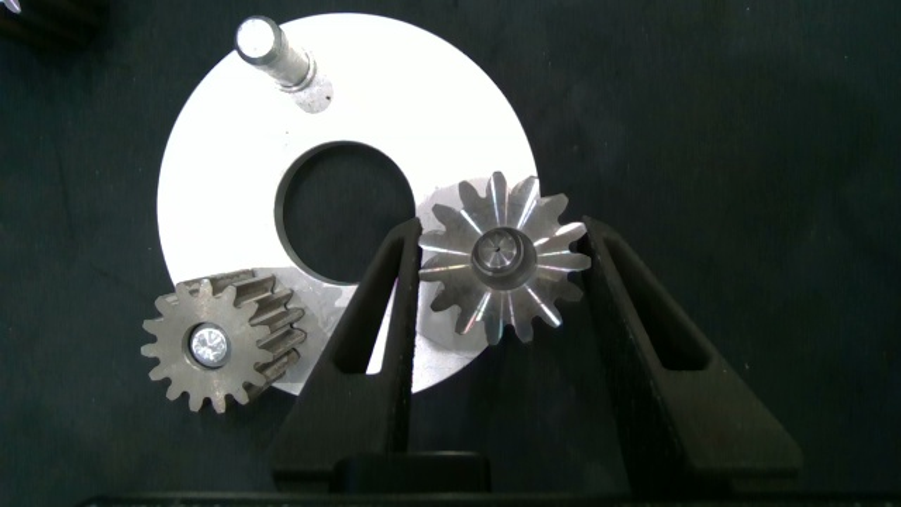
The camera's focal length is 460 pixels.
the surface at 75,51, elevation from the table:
0.0 in
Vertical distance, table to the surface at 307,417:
3.9 in
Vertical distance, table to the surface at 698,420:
3.9 in
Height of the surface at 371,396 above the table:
3.8 in
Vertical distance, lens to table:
6.6 in
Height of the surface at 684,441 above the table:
4.0 in
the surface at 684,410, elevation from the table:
3.8 in
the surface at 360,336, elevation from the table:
3.2 in
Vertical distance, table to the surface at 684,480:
4.1 in
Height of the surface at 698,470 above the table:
4.1 in
